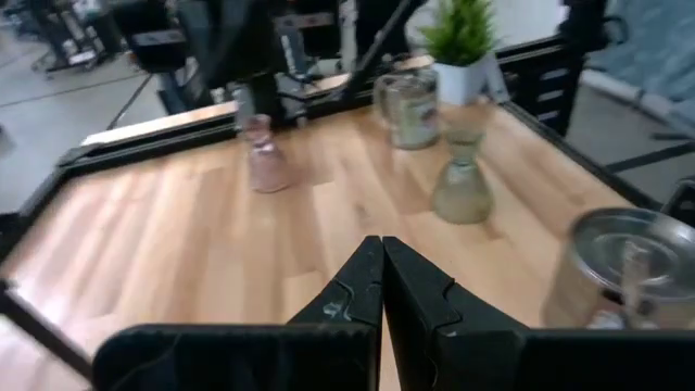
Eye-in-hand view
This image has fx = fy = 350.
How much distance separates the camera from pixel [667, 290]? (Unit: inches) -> roughly 7.2 in
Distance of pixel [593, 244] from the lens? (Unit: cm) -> roughly 21.8 cm
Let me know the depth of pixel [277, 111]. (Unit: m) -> roughly 0.614 m
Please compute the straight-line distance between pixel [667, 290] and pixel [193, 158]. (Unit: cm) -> roughly 61.0 cm
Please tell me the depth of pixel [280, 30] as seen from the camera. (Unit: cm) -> roughly 29.5 cm
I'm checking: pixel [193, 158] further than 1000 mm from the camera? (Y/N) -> N
